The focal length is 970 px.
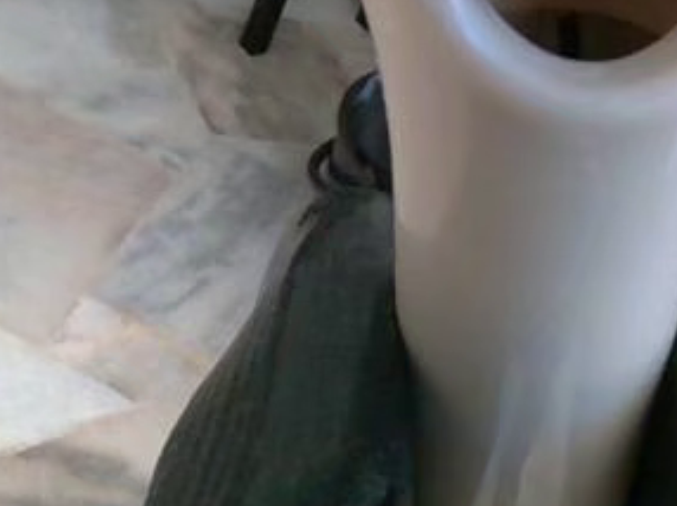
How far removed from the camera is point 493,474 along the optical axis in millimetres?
76

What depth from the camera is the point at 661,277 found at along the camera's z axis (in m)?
0.06

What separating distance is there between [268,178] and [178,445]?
1.24 meters

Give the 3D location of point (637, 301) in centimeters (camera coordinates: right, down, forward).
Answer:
(2.0, 0.3, 6.4)

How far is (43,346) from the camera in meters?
1.03

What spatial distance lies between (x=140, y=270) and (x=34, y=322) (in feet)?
0.45

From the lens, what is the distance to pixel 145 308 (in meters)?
1.10

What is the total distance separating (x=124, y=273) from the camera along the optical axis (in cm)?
111.8

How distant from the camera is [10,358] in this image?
39.62 inches

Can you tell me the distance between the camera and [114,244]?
3.743ft

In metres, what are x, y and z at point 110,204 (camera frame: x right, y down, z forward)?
(-0.267, -0.059, 1.174)

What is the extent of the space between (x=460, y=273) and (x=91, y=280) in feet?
3.51

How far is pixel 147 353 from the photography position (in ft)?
3.49

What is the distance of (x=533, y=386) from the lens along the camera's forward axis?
0.226 ft

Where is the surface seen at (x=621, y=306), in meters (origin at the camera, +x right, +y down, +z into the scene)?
(0.019, 0.004, 0.064)

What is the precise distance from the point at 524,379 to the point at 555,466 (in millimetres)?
11
